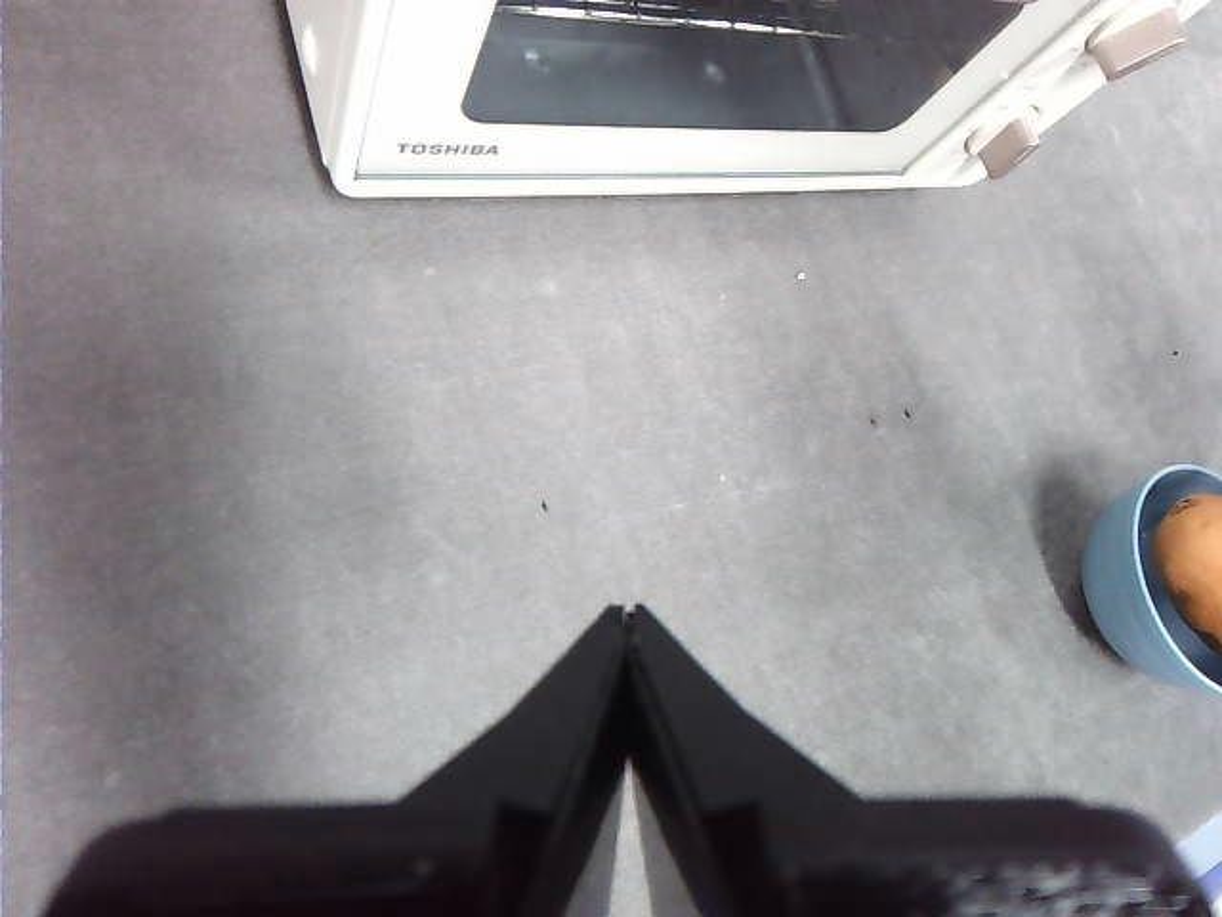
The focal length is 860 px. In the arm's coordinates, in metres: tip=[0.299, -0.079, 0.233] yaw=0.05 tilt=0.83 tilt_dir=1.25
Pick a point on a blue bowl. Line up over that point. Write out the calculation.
Blue bowl: at (1131, 602)
Spot straight below the gripper: (404, 766)
Error right in the picture ≈ 0.336 m
Error up in the picture ≈ 0.080 m
Picture right, in the arm's axes = (cos(yaw), sin(yaw)) = (cos(0.05), sin(0.05)) = (0.999, 0.050)
Picture up, in the arm's axes = (-sin(yaw), cos(yaw)) = (-0.050, 0.999)
Move = error right × picture right + error up × picture up = 0.336 × (0.999, 0.050) + 0.080 × (-0.050, 0.999) = (0.332, 0.097) m
Goal = tip + move = (0.299, -0.079) + (0.332, 0.097) = (0.631, 0.018) m
Length of the move = √(0.332² + 0.097²) = 0.346 m
Lined up before the move (within 0.02 m)? 0.346 ≥ 0.02, so no
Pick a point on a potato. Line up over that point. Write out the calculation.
Potato: at (1190, 530)
Spot straight below the gripper: (404, 766)
Error right in the picture ≈ 0.378 m
Error up in the picture ≈ 0.119 m
Picture right, in the arm's axes = (cos(yaw), sin(yaw)) = (cos(0.05), sin(0.05)) = (0.999, 0.050)
Picture up, in the arm's axes = (-sin(yaw), cos(yaw)) = (-0.050, 0.999)
Move = error right × picture right + error up × picture up = 0.378 × (0.999, 0.050) + 0.119 × (-0.050, 0.999) = (0.372, 0.138) m
Goal = tip + move = (0.299, -0.079) + (0.372, 0.138) = (0.671, 0.059) m
Length of the move = √(0.372² + 0.138²) = 0.397 m
Lined up before the move (within 0.02 m)? 0.397 ≥ 0.02, so no
